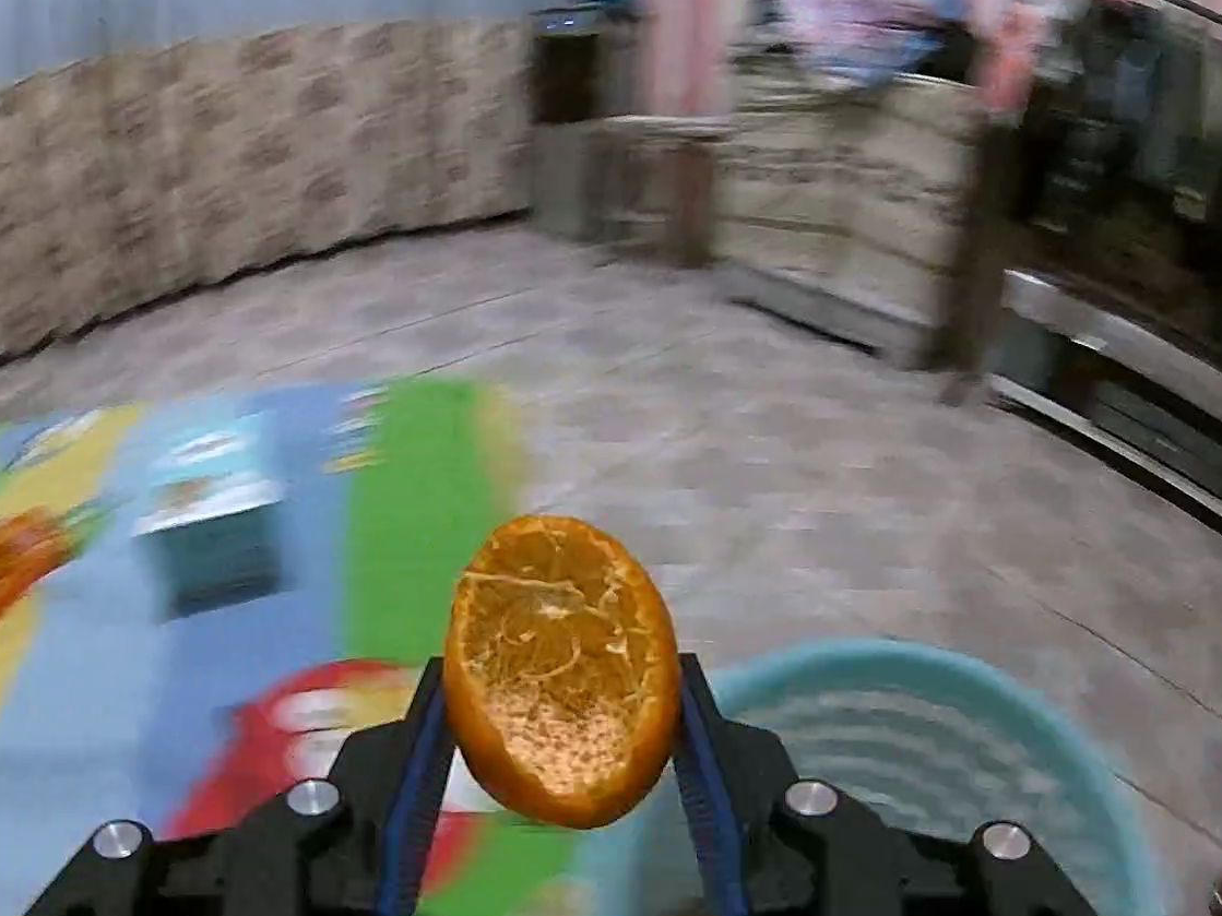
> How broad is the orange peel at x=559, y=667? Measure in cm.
I'd put it at 3.6 centimetres.
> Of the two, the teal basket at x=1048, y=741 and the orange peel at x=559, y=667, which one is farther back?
The farther one is the teal basket.
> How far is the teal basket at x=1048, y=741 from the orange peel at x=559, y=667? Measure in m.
roughly 0.286 metres
